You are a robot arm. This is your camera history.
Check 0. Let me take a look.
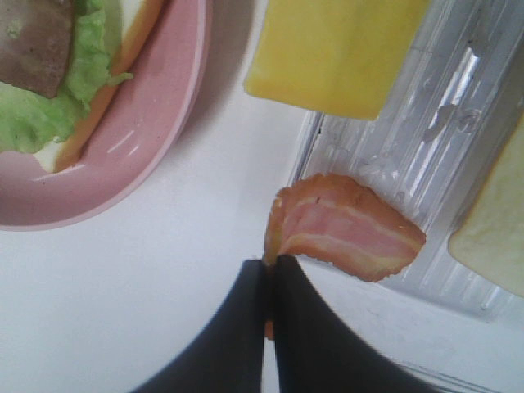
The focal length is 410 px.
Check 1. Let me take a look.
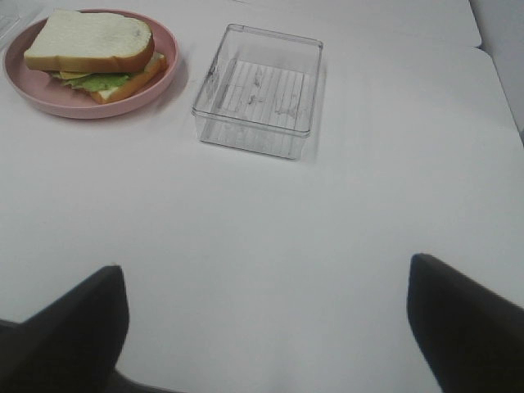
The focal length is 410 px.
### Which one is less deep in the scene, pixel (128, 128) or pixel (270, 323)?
pixel (270, 323)

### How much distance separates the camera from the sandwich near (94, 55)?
47.0 cm

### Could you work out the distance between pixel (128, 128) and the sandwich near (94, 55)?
8.9 cm

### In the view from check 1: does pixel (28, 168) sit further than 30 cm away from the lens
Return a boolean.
true

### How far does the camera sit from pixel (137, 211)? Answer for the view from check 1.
41.1 cm

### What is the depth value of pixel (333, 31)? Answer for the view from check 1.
65.7 cm

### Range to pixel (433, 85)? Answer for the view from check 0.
17.7 cm

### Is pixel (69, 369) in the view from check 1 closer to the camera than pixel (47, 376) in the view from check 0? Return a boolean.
true

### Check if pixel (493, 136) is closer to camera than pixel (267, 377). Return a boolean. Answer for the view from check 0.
true

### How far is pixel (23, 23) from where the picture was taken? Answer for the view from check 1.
58.5 cm

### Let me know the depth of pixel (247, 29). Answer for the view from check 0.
18.0 cm

